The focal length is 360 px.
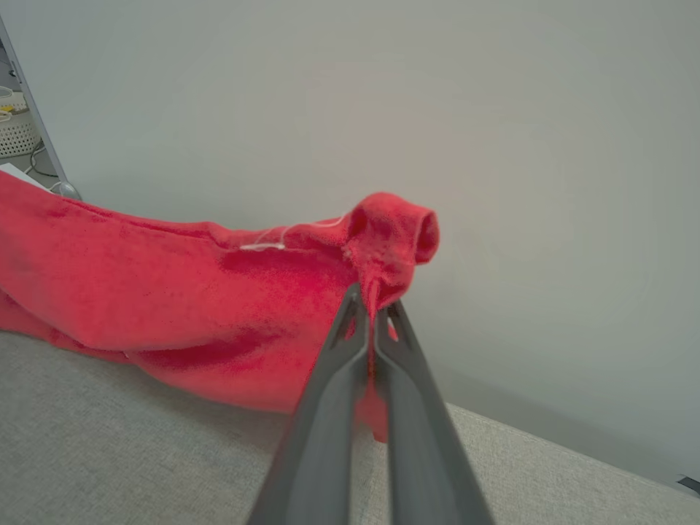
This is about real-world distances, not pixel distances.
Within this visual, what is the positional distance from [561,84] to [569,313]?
0.771 ft

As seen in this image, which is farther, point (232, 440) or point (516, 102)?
point (516, 102)

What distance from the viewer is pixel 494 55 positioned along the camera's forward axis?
10.93 inches

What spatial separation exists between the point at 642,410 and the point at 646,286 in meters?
0.189

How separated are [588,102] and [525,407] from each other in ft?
1.262

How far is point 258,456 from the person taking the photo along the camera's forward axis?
0.237 metres

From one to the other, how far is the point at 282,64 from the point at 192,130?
0.552ft

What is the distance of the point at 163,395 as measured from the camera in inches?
10.20

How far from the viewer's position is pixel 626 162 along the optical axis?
0.280 metres

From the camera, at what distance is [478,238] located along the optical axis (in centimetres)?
37.3

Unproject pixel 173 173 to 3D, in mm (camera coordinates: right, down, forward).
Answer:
(-253, -126, 514)

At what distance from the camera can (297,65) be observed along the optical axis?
0.347 m

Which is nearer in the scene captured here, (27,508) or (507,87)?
(27,508)

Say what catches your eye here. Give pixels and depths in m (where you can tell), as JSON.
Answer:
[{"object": "pale wall", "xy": [548, 146], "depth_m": 0.298}, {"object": "garment", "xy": [148, 291]}]

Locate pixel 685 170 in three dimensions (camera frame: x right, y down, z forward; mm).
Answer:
(262, -71, 266)

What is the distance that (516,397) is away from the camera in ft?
1.550

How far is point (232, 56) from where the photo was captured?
1.216 feet

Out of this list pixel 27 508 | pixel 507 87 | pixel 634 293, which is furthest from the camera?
pixel 634 293
